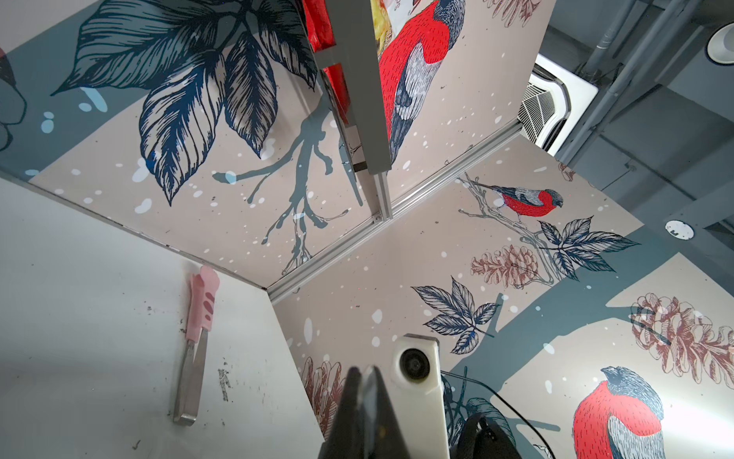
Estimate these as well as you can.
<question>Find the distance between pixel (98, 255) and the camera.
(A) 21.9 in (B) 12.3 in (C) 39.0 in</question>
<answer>(B) 12.3 in</answer>
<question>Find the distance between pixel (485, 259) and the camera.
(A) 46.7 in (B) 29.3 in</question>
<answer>(B) 29.3 in</answer>
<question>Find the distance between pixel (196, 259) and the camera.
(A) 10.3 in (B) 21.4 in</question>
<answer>(B) 21.4 in</answer>
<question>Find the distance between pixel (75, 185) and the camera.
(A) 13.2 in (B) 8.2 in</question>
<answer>(A) 13.2 in</answer>
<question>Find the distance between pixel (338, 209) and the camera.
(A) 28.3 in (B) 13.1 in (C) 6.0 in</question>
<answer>(A) 28.3 in</answer>
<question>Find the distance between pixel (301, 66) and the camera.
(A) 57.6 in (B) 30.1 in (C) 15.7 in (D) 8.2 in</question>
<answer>(C) 15.7 in</answer>
